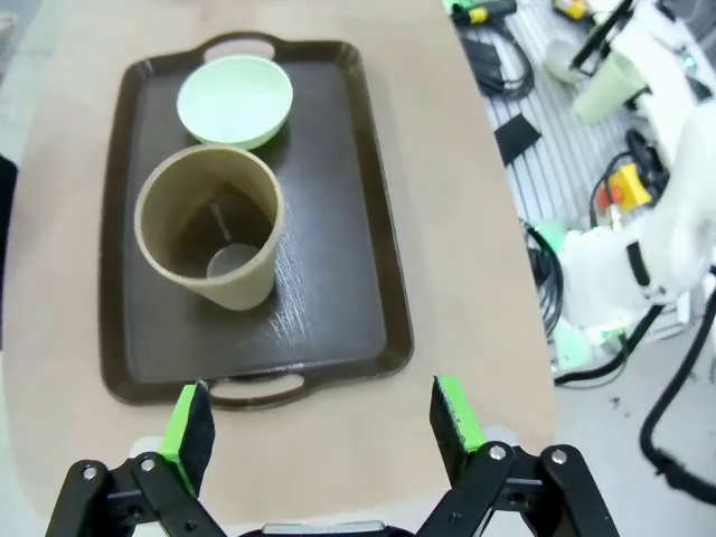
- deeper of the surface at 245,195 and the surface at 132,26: the surface at 132,26
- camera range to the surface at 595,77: 607 millimeters
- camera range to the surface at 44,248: 354 millimeters
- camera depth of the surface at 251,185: 264 millimeters
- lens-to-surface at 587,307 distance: 511 millimeters
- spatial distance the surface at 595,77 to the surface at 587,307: 452 millimeters
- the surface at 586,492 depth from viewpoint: 76 millimeters
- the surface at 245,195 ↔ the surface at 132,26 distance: 406 millimeters
